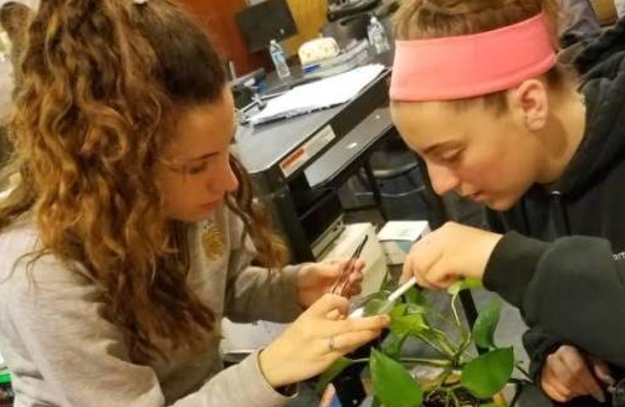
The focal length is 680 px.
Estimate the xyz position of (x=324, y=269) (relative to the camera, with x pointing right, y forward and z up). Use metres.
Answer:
(0.02, 1.33, -0.13)

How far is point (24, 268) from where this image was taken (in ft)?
3.09

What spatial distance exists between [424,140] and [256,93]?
5.42 feet

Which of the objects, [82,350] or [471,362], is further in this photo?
[82,350]

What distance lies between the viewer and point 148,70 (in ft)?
2.96

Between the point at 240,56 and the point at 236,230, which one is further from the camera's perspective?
the point at 240,56

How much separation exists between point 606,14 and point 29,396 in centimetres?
403

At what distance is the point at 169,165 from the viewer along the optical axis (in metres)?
0.97

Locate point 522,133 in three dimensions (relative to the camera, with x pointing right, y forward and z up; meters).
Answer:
(0.28, 0.90, 0.09)

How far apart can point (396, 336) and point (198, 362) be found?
1.46 feet

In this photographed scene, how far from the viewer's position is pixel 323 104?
2051 mm

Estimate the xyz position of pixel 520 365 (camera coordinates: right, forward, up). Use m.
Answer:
(0.29, 0.92, -0.22)

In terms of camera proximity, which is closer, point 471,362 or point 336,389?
point 471,362

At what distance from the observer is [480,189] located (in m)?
0.94

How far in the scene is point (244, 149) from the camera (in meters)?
1.94

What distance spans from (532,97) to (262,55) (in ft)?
16.1

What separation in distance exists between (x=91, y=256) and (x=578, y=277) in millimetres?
646

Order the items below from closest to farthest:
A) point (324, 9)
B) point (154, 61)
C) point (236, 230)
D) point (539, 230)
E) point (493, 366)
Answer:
point (493, 366) → point (154, 61) → point (539, 230) → point (236, 230) → point (324, 9)

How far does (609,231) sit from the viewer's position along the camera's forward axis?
39.4 inches

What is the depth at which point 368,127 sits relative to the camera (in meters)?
2.70

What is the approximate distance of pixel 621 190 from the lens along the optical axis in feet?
3.17

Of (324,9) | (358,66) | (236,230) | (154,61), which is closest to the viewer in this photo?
(154,61)

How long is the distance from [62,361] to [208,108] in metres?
0.40
